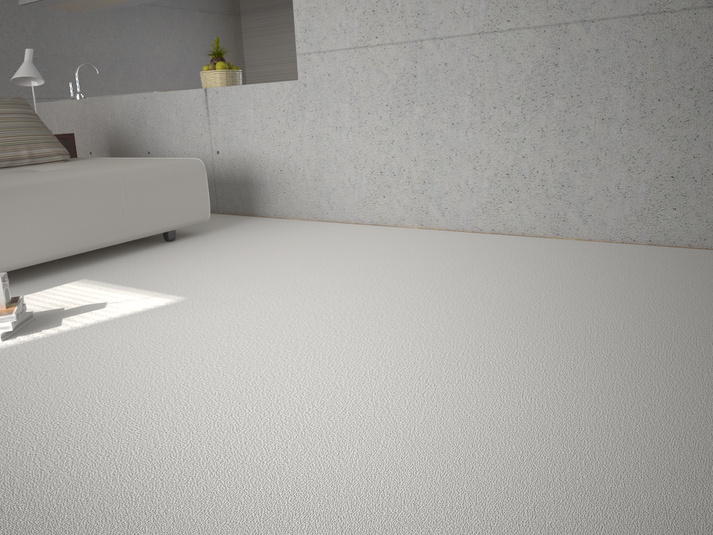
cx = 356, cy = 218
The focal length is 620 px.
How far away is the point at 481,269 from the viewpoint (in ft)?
9.81

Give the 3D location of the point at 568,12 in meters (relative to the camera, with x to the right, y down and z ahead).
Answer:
(1.14, -1.10, 3.30)

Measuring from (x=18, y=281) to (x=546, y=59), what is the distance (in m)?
3.08

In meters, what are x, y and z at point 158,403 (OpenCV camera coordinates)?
(-0.57, 0.54, 1.78)

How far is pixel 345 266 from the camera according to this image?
3185mm

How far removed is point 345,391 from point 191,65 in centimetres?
815

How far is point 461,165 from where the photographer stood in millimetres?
3798

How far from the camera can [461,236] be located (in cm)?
373

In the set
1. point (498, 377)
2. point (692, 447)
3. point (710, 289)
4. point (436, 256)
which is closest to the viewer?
point (692, 447)

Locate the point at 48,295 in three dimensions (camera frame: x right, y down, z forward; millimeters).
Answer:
(-1484, 370, 2965)

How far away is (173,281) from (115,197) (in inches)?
32.3

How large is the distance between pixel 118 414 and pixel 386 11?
9.76ft

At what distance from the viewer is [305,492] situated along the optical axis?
1334mm

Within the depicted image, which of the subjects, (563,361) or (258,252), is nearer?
(563,361)

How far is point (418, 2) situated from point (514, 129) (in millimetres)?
987

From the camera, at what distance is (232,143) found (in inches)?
190

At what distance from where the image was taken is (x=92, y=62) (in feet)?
25.5

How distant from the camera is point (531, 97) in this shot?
137 inches

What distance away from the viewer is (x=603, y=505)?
1240 mm

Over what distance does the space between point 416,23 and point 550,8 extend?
82 cm

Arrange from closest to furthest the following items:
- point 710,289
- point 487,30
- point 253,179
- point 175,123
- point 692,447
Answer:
1. point 692,447
2. point 710,289
3. point 487,30
4. point 253,179
5. point 175,123

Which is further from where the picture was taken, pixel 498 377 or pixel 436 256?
pixel 436 256

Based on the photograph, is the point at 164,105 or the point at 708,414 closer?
the point at 708,414
